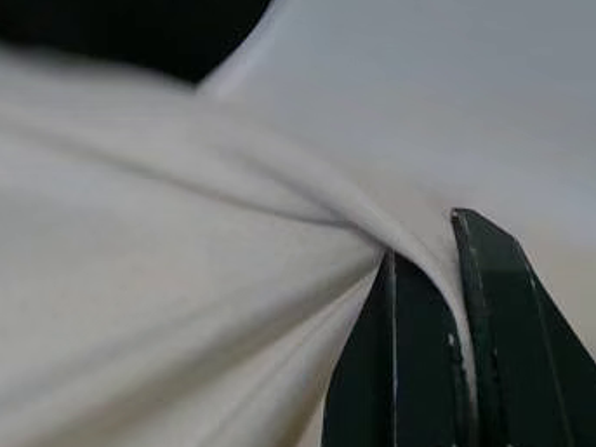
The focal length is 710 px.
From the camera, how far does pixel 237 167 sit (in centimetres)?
11.9

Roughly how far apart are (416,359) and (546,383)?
0.048ft

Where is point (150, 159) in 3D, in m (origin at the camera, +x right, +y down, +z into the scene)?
(-0.025, -0.011, 0.124)

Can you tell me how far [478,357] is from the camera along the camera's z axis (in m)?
0.071

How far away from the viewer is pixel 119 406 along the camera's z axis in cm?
9.8

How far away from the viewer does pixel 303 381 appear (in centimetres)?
9.3

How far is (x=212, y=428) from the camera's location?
0.303ft

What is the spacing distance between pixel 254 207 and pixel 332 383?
0.043m

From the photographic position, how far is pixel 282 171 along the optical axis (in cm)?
11.3

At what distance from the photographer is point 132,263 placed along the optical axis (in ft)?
0.390

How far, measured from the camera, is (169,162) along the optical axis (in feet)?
0.401

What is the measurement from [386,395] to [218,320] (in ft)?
0.111

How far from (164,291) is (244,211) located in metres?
0.017

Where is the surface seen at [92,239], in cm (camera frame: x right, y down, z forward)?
(-3.4, 0.2, 12.6)

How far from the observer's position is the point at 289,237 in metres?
0.108

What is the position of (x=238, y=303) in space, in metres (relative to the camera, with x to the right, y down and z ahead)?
(-0.008, 0.011, 0.103)
